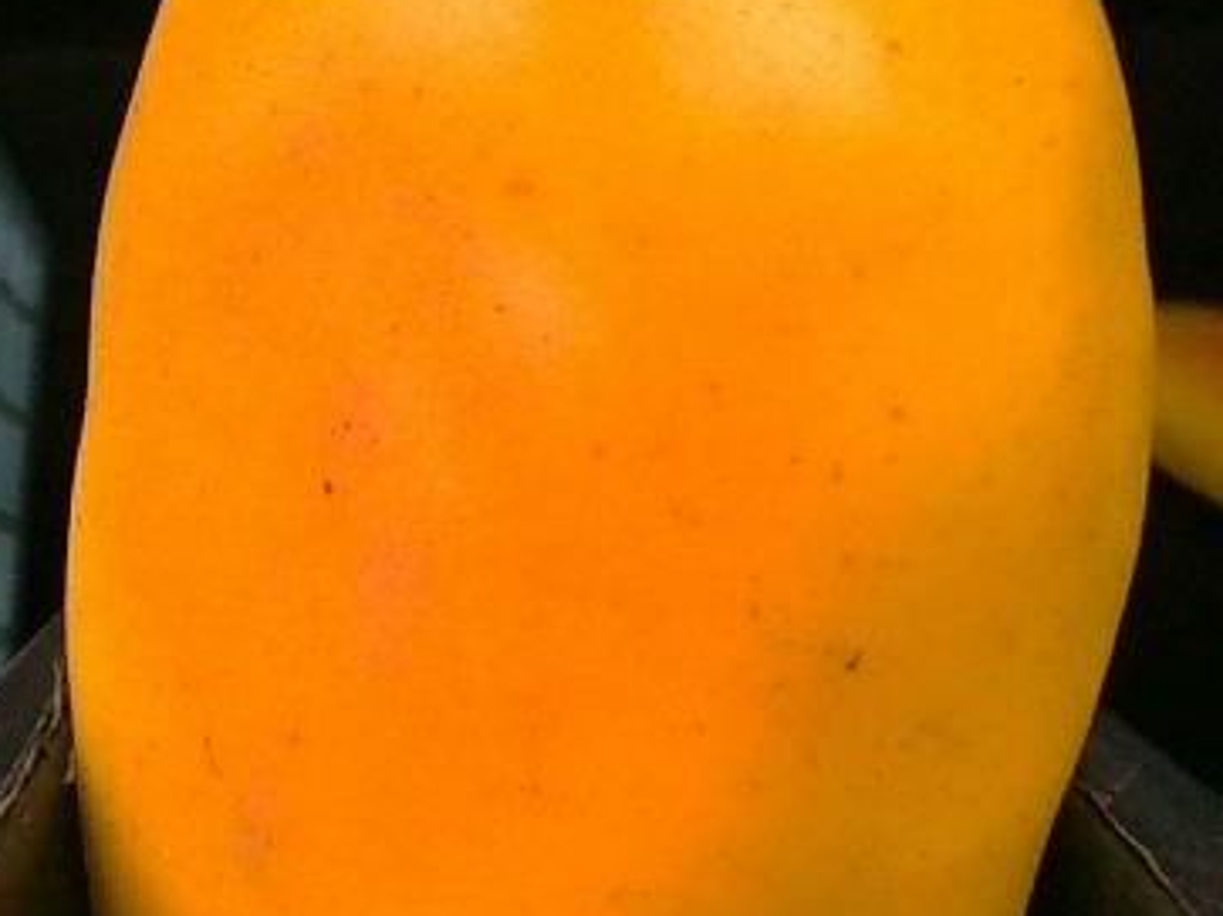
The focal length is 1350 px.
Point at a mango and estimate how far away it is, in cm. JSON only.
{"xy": [609, 474], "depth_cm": 6.2}
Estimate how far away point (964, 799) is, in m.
0.067
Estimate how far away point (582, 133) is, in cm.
6.3
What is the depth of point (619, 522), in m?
0.062
